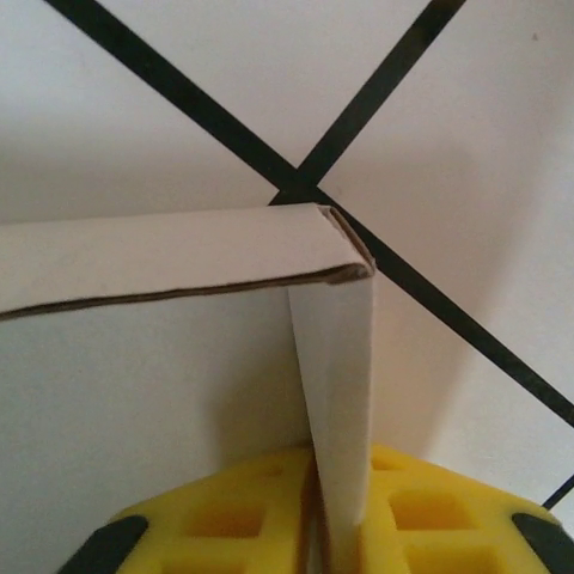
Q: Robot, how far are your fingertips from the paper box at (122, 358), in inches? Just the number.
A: 1.7
